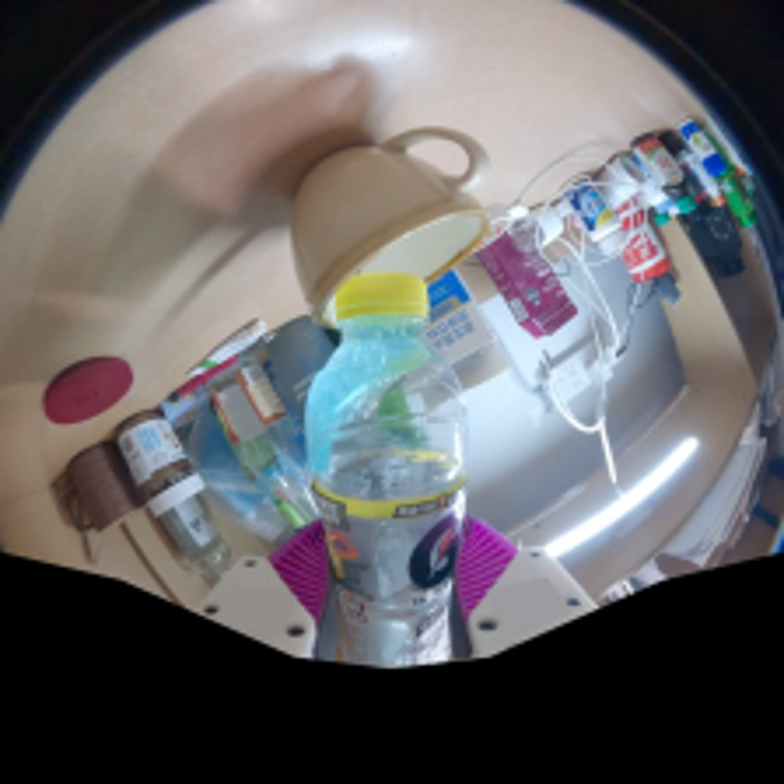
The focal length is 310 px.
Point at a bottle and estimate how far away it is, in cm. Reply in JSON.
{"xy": [386, 421], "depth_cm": 8.9}
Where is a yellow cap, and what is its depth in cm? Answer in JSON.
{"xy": [372, 292], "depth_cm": 9.7}
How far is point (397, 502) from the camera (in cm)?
8.7
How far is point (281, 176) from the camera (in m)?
0.119
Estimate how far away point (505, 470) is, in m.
0.620
